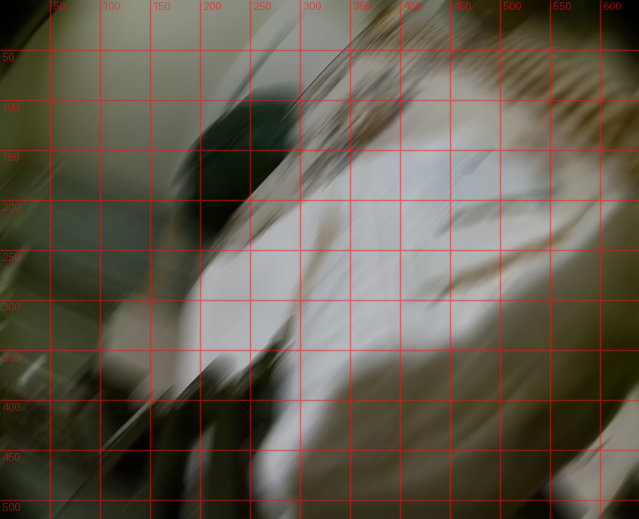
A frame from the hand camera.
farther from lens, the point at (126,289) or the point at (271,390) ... The point at (126,289).
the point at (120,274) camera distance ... 1.51 meters.
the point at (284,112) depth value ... 1.15 meters.
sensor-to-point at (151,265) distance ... 1.74 meters.
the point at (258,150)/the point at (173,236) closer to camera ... The point at (258,150).
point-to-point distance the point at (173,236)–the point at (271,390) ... 2.36 meters.
